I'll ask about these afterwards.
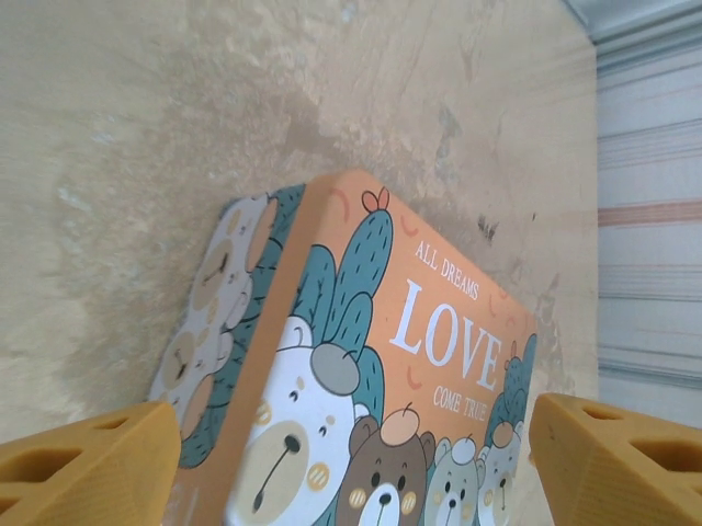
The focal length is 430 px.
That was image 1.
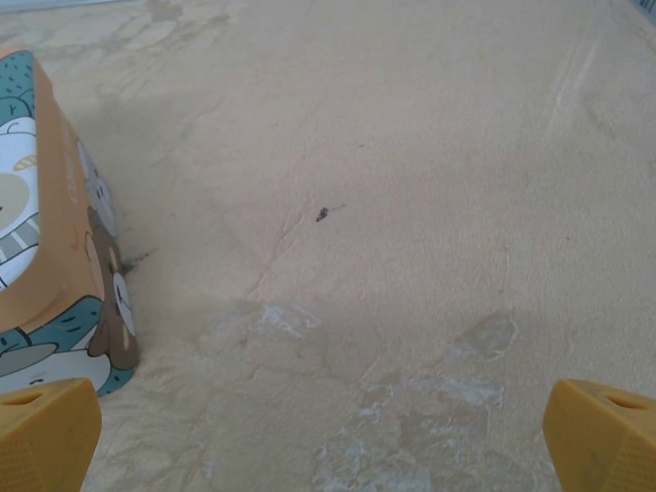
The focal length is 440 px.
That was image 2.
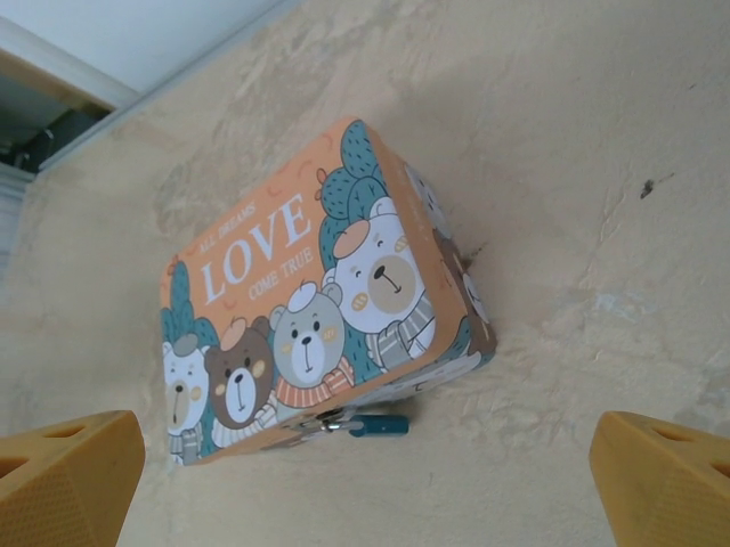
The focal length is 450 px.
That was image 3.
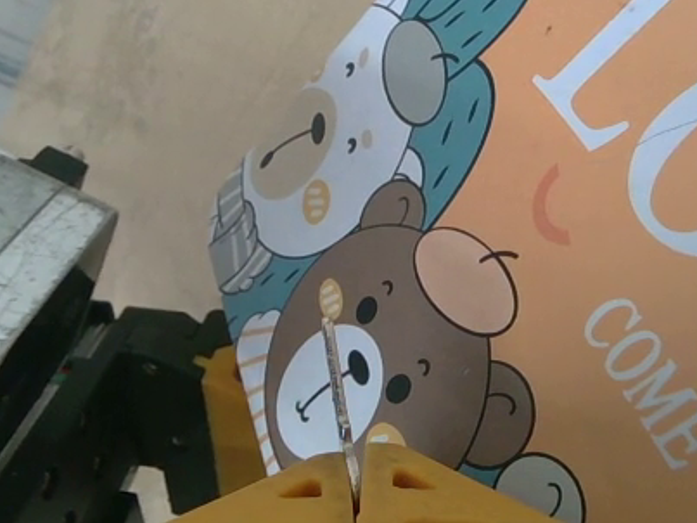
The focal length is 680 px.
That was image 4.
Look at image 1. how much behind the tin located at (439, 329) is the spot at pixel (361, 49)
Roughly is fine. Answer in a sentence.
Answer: The spot at pixel (361, 49) is farther from the camera than the tin located at (439, 329) by 3 inches.
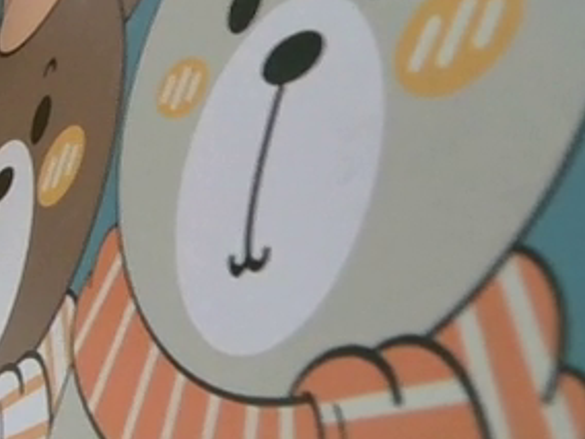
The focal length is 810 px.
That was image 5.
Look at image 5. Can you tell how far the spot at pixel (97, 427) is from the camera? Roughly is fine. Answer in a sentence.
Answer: The scene depth at the spot at pixel (97, 427) is 2 inches.
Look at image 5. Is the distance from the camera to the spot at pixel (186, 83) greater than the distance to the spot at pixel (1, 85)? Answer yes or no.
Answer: No
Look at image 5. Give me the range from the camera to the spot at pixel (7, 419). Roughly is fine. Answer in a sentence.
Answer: In camera coordinates, the spot at pixel (7, 419) has a depth of 3 inches.
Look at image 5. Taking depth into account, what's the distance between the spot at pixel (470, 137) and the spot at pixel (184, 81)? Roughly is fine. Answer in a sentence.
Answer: The straight-line distance between the spot at pixel (470, 137) and the spot at pixel (184, 81) is 1 inch.
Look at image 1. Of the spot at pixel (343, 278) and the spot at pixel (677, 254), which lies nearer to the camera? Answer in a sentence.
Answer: The nearer to the camera, of the spot at pixel (343, 278) and the spot at pixel (677, 254), is the spot at pixel (343, 278).
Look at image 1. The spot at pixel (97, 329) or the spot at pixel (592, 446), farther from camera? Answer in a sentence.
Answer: Of the spot at pixel (97, 329) and the spot at pixel (592, 446), the one with the larger depth is the spot at pixel (97, 329).
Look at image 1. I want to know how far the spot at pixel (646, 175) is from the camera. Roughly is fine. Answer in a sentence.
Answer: Relative to the camera, the spot at pixel (646, 175) sits at a depth of 24 inches.
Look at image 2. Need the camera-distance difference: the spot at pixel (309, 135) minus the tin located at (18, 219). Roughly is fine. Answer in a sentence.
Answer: The additional distance from the camera to the spot at pixel (309, 135), beyond the tin located at (18, 219), is 5 inches.
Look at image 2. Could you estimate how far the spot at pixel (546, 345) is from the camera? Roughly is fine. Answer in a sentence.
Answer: Judging by eye, the spot at pixel (546, 345) is 6 inches from the camera.
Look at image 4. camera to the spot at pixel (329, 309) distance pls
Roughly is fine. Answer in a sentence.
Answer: From where the picture was taken, the spot at pixel (329, 309) is about 5 inches away.
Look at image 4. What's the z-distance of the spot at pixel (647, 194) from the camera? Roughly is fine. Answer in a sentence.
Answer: Judging by eye, the spot at pixel (647, 194) is 3 inches from the camera.
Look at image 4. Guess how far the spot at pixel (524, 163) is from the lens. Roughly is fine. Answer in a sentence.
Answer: The camera sees the spot at pixel (524, 163) at a depth of 4 inches.
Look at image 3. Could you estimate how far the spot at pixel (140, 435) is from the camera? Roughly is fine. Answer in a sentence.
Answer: The camera sees the spot at pixel (140, 435) at a depth of 4 inches.
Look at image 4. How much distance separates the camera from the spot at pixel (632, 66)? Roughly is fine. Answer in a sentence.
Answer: Relative to the camera, the spot at pixel (632, 66) sits at a depth of 4 inches.
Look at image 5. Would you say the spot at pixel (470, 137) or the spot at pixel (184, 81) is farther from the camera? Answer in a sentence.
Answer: Of the spot at pixel (470, 137) and the spot at pixel (184, 81), the one with the larger depth is the spot at pixel (184, 81).
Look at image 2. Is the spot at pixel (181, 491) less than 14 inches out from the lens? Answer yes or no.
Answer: Yes
